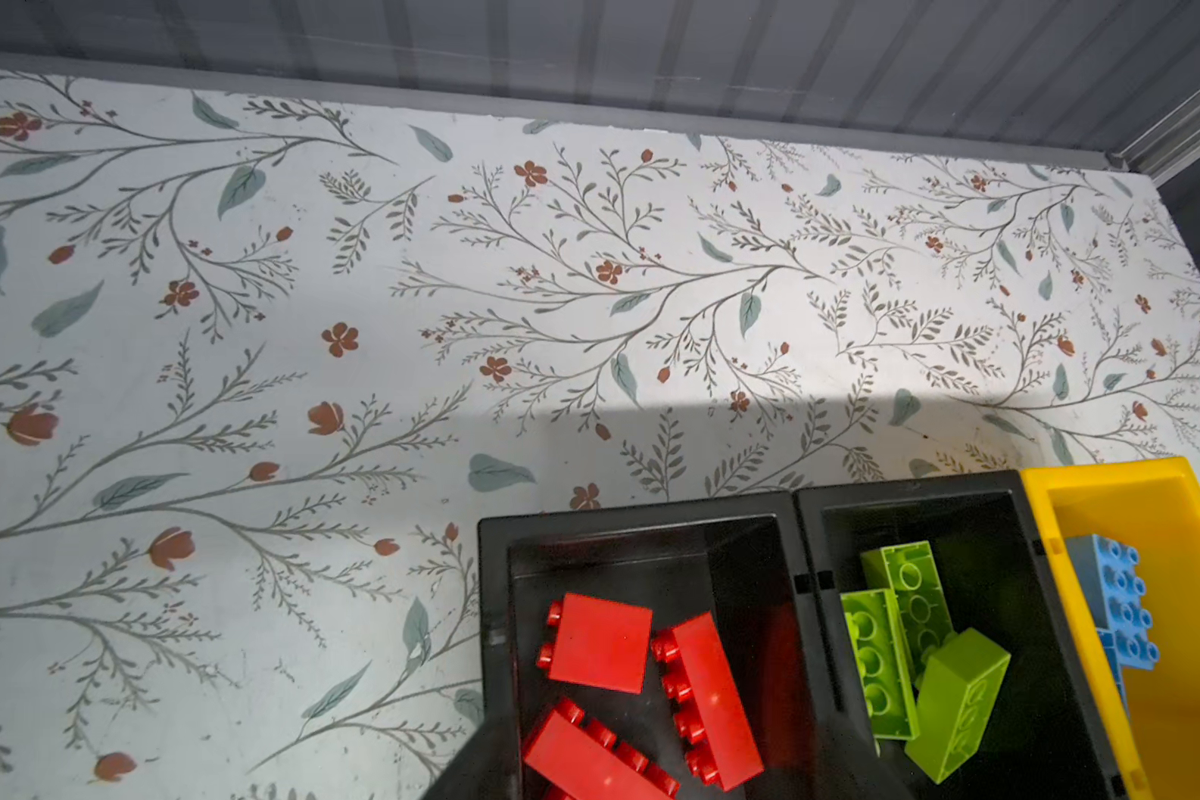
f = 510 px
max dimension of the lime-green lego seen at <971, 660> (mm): 70
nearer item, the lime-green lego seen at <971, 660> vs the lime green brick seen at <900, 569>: lime-green lego
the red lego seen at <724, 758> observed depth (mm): 209
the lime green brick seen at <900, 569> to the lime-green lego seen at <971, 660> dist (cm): 5.2
